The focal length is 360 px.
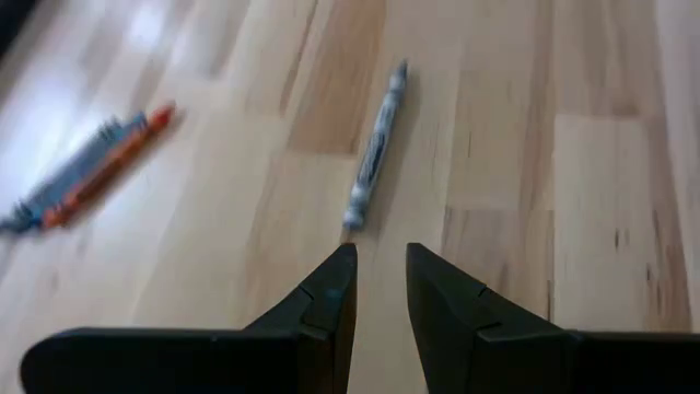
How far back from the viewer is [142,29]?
24.0 centimetres

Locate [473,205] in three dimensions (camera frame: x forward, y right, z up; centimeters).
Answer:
(15.4, 5.2, -0.2)

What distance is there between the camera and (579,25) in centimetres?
17.6

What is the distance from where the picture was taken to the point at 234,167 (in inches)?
7.27

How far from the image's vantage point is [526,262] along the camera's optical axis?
0.141 meters

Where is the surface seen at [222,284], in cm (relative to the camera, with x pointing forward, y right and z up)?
(16.3, -6.0, -3.9)

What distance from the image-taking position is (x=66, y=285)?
0.584ft

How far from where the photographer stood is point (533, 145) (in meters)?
0.159

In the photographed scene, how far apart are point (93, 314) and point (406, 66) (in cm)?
19.8

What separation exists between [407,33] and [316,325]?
0.181m

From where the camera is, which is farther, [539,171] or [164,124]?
[164,124]

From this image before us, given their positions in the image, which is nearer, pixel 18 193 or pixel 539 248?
pixel 539 248

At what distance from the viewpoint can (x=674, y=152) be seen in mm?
146

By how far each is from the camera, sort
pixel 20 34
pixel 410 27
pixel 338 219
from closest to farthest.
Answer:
pixel 338 219, pixel 410 27, pixel 20 34

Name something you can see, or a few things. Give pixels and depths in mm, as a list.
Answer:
- grey crayon (373, 150): 167 mm

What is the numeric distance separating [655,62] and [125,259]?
27.1 centimetres

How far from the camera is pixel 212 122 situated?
0.199 metres

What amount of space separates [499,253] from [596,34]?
12.3 centimetres
